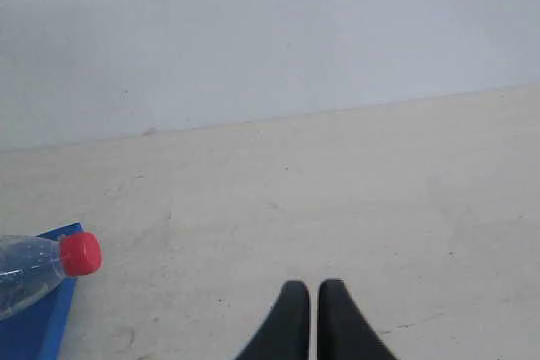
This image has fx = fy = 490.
10 inches forward along the gripper axis — would that still leave it short of the binder at (35, 343)? Write 1 for yes and 0 for no.
Answer:
0
Say whether the arm needs to shift left or right to align with the binder at (35, 343).
Answer:
Left
